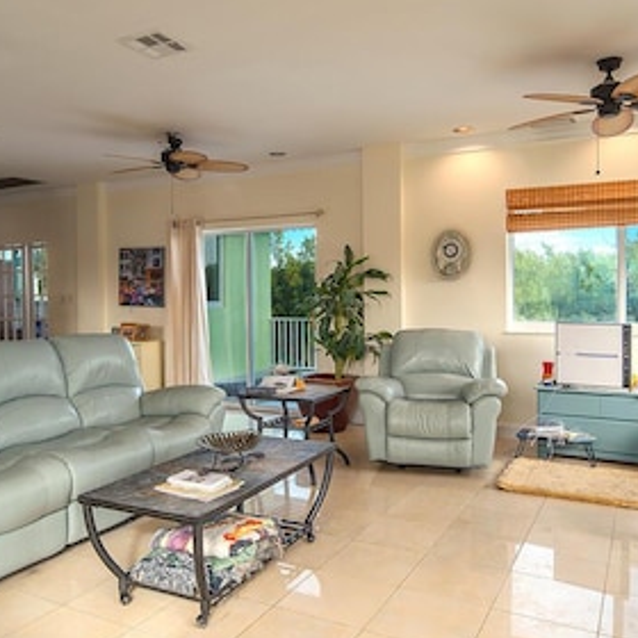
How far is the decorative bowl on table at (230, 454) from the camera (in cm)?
304.3
